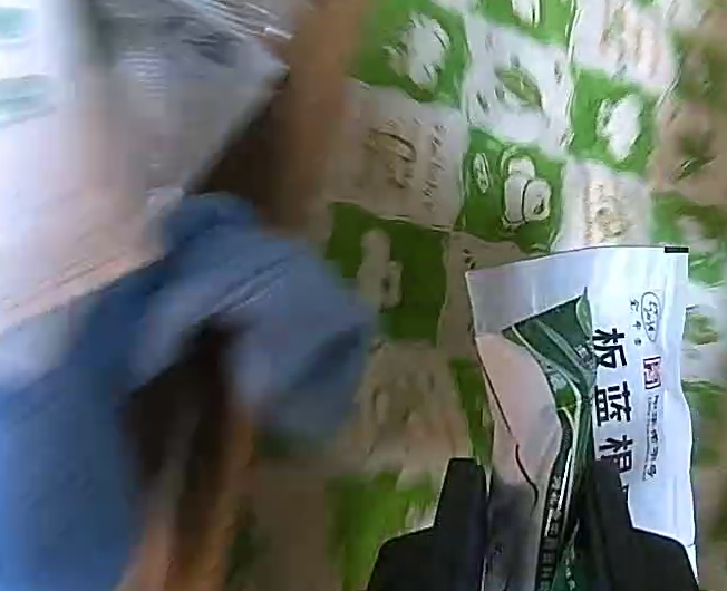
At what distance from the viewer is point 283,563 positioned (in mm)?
175

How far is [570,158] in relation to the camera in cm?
22.8

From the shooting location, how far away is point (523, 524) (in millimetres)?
111

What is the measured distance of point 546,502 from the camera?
11.1 cm

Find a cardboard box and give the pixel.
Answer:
(314,37)

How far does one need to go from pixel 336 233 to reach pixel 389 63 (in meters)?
0.057

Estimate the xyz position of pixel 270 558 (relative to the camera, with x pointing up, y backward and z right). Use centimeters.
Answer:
(-6.9, -17.4, -2.7)

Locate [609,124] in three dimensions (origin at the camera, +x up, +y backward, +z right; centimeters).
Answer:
(6.3, -23.5, 8.8)

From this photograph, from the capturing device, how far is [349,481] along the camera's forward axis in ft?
0.606

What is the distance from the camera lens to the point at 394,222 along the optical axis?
0.667ft

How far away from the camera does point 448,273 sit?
20.7cm

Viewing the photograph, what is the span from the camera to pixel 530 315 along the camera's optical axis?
123 millimetres
